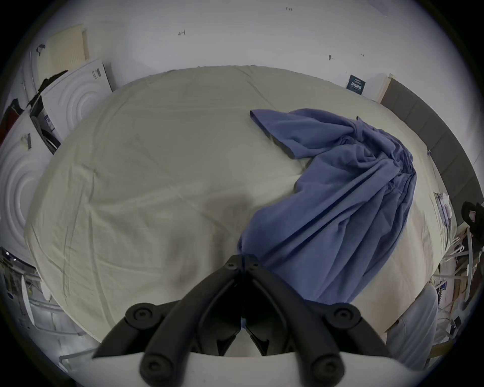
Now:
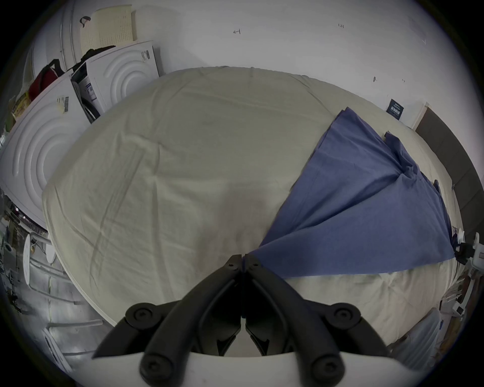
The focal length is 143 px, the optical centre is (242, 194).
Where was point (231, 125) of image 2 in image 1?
[148, 139]
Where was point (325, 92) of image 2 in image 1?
[269, 78]
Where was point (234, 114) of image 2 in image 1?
[154, 126]
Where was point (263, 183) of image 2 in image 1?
[162, 196]
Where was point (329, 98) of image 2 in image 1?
[272, 84]
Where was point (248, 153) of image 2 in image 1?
[155, 168]
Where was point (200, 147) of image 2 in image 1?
[120, 169]
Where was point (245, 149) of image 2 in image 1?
[154, 163]
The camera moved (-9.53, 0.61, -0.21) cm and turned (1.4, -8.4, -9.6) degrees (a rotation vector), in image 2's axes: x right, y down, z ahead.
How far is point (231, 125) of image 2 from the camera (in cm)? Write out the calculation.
Match in image 1: (148, 139)
Lens distortion: too large to triangulate
Estimated depth ~ 23.0 cm
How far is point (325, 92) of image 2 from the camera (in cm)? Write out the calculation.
Match in image 1: (269, 78)
Lens distortion: too large to triangulate
Estimated depth ~ 41.9 cm
